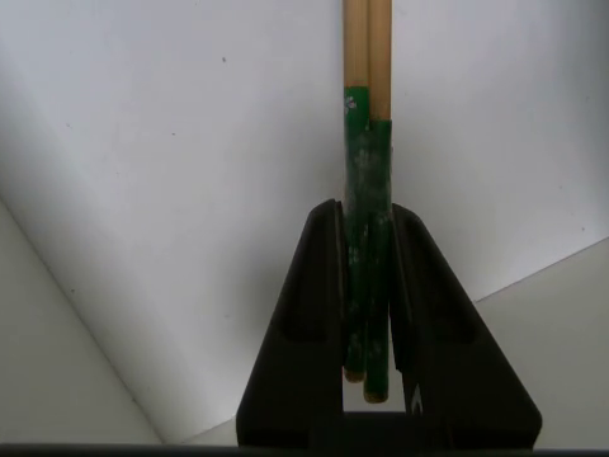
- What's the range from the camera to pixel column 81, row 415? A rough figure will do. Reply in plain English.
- Maybe 16 cm.
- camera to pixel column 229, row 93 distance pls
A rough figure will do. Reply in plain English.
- 17 cm or so.
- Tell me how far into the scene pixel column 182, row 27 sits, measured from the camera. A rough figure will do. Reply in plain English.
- Roughly 16 cm.
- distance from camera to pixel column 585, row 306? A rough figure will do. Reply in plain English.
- It's about 17 cm away.
